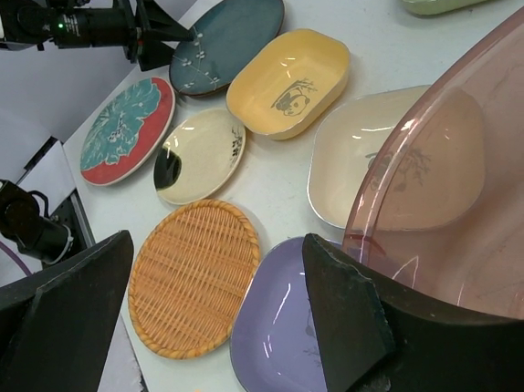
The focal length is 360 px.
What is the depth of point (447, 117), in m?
0.185
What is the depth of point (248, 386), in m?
0.294
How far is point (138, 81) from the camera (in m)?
0.710
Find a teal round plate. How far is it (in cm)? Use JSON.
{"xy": [230, 34], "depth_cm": 58.3}
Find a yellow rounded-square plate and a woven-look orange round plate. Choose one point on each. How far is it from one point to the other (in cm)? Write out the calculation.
Yellow rounded-square plate: at (296, 77), depth ~ 46.3 cm
Woven-look orange round plate: at (198, 260), depth ~ 41.0 cm
Gap across the image ~ 25.9 cm
Depth gap = 46.3 - 41.0 = 5.3 cm
Distance = sqrt(gap across the image**2 + depth gap**2) = sqrt(25.9**2 + 5.3**2) = 26.4 cm
